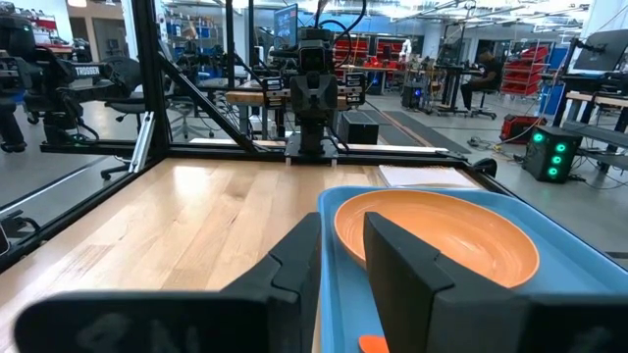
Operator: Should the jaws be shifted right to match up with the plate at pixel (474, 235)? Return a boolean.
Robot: true
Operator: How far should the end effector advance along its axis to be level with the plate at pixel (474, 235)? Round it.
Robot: 29 cm
